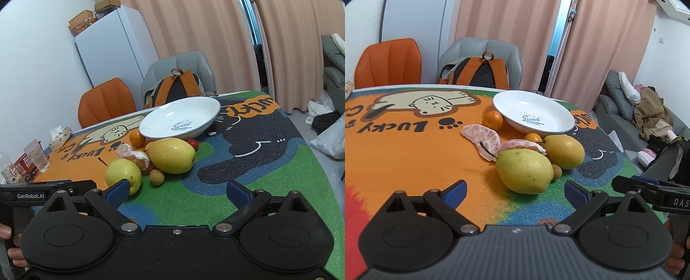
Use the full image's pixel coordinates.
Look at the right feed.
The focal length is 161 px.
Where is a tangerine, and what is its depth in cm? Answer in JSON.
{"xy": [492, 121], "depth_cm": 30.7}
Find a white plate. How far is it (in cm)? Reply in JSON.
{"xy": [509, 101], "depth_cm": 41.6}
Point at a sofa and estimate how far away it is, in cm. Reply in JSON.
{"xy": [624, 114], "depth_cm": 166.6}
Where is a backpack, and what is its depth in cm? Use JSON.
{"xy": [483, 73], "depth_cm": 71.6}
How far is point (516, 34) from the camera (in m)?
1.264
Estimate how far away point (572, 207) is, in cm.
22.3
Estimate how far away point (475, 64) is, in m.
0.723
